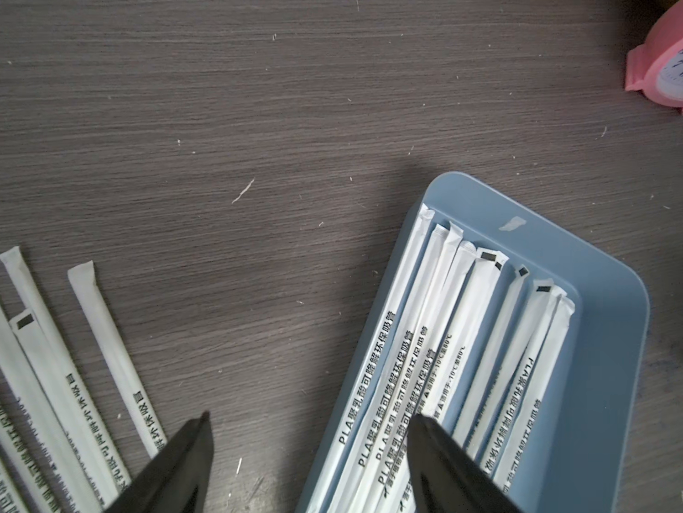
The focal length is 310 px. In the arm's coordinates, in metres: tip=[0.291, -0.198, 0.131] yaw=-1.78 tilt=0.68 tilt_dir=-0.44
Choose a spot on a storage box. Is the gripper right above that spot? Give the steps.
Storage box: at (597, 380)
Going straight down, the gripper lands at: (271, 381)
Error right in the image ~ 0.237 m
Error up in the image ~ -0.005 m
Image right, in the arm's axes = (cos(yaw), sin(yaw)) = (cos(-1.78), sin(-1.78)) = (-0.208, -0.978)
Image up, in the arm's axes = (-sin(yaw), cos(yaw)) = (0.978, -0.208)
Move = error right * image right + error up * image up = 0.237 * (-0.208, -0.978) + (-0.005) * (0.978, -0.208) = (-0.054, -0.231) m
Target = tip + move = (0.291, -0.198) + (-0.054, -0.231) = (0.237, -0.429) m
Length of the move = sqrt((-0.054)**2 + (-0.231)**2) = 0.237 m
Lined up (within 0.02 m)? 0.237 >= 0.02, so no
